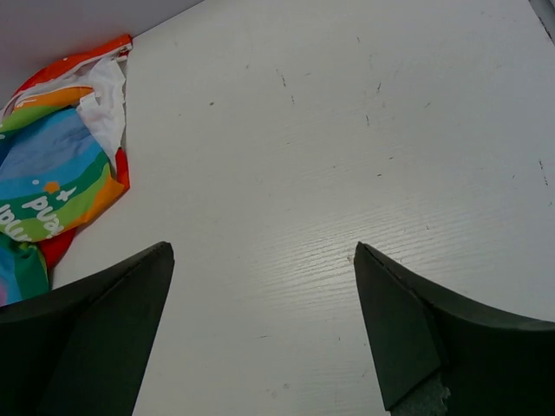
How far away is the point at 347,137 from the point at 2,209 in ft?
1.647

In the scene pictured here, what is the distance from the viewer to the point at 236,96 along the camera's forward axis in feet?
1.554

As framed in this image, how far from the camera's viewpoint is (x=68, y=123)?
0.562 m

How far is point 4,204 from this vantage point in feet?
1.633

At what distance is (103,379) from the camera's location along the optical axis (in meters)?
0.091

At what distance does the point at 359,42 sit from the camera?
41.9 cm

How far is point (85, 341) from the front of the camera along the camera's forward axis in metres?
0.082

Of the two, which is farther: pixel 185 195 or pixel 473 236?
pixel 185 195

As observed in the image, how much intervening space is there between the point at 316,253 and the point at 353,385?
129 mm

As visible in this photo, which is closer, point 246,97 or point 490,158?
point 490,158

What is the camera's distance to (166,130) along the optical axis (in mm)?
509

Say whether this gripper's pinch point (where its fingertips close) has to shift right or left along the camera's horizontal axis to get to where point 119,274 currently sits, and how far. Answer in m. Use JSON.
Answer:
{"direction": "left", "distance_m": 0.042}

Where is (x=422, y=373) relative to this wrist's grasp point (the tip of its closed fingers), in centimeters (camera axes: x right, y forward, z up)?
(4.1, -6.8, -2.2)

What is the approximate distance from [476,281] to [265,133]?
285mm

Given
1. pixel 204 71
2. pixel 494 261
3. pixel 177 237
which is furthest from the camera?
pixel 204 71

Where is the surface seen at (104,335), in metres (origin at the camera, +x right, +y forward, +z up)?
(-0.047, 0.091, -0.033)

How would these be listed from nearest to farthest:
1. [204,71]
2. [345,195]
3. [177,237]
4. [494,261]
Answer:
1. [494,261]
2. [345,195]
3. [177,237]
4. [204,71]

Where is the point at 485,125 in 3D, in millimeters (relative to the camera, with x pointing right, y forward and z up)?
(204, 331, 87)

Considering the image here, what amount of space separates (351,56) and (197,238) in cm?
29.7

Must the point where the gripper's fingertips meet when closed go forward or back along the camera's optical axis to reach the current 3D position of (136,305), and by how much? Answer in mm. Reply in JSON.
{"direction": "back", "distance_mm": 38}

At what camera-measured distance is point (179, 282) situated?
419mm

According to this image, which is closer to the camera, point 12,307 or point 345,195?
point 12,307

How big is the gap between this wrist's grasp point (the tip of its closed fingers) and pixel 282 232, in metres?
0.234

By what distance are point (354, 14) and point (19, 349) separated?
19.39 inches

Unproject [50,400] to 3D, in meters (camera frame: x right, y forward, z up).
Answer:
(-0.049, 0.073, -0.041)

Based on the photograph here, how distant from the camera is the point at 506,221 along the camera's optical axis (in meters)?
0.300

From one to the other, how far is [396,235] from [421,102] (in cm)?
14.9
